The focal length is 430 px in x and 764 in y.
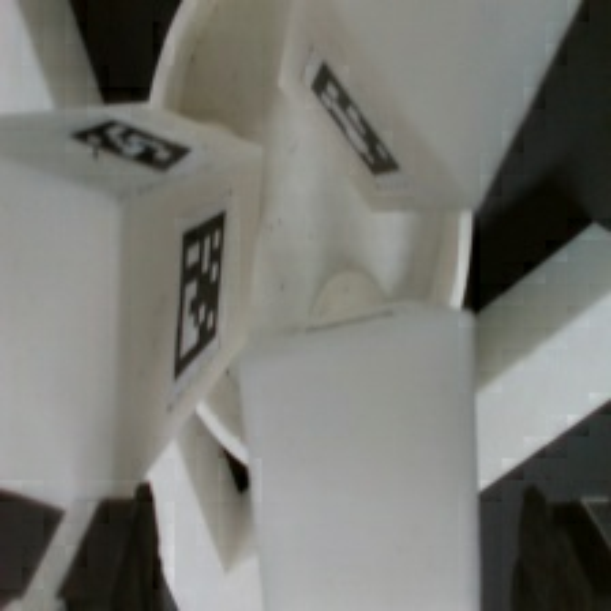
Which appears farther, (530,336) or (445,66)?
(530,336)

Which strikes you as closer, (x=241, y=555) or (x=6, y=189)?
(x=6, y=189)

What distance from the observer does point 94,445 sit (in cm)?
7.9

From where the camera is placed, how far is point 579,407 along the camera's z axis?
14.3 cm

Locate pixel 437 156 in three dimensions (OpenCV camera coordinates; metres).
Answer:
(0.020, -0.013, 0.069)

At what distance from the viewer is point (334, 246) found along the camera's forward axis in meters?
0.157

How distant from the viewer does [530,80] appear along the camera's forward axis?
65 mm

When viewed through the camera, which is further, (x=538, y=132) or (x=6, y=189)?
(x=538, y=132)

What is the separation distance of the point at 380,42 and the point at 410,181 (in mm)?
24

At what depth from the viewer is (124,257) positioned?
7.4cm

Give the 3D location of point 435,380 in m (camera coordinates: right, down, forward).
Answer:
(0.019, 0.007, 0.065)

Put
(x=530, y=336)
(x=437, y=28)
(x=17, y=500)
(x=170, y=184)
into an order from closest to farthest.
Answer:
(x=437, y=28)
(x=170, y=184)
(x=530, y=336)
(x=17, y=500)

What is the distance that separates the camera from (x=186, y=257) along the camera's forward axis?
9.6cm

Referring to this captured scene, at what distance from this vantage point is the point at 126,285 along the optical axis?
7.6 cm

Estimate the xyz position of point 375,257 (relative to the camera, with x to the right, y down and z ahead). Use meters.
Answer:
(0.024, -0.009, 0.157)

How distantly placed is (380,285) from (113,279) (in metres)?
0.103

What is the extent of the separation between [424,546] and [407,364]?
18 mm

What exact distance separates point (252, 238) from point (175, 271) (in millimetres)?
45

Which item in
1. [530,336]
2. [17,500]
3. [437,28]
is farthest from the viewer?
[17,500]

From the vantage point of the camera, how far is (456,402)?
6.5 cm

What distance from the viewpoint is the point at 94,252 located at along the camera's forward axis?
0.240 ft

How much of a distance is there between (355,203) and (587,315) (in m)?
0.077

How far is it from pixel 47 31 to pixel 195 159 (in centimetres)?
6.7
